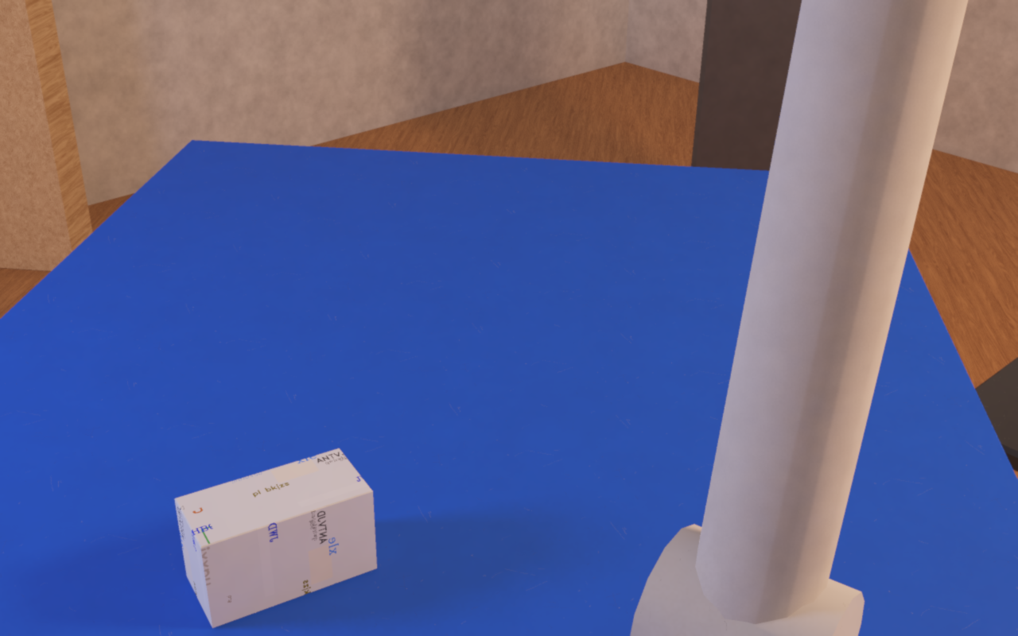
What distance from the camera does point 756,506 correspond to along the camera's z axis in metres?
0.627

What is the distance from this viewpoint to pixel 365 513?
2.859ft

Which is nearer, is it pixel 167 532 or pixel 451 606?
pixel 451 606

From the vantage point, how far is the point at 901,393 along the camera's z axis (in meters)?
1.148

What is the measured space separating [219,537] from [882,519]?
1.811 feet

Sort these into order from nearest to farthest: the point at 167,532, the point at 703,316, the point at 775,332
the point at 775,332 → the point at 167,532 → the point at 703,316

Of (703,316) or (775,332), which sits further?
(703,316)

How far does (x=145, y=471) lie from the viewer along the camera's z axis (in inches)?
39.88

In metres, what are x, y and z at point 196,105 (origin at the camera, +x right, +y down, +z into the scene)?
(-0.957, -0.653, 3.455)

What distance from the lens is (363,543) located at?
0.883 metres

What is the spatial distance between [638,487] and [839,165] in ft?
1.649

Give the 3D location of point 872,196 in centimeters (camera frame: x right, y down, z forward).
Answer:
(18.0, -6.0, 55.8)

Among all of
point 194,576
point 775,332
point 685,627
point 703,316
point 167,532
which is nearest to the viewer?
point 775,332

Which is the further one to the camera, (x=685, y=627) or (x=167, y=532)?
(x=167, y=532)

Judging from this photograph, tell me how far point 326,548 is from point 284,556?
3.4 centimetres

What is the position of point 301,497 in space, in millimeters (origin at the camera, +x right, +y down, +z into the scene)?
(-158, 136, 857)

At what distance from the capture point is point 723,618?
65.7cm

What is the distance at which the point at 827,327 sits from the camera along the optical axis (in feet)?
1.912

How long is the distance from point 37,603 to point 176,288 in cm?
52.9

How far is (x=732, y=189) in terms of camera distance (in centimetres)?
162.8

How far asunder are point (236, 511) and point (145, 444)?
25.0 centimetres

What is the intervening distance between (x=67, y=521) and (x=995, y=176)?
3387 millimetres

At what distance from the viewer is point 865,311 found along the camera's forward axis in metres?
0.582
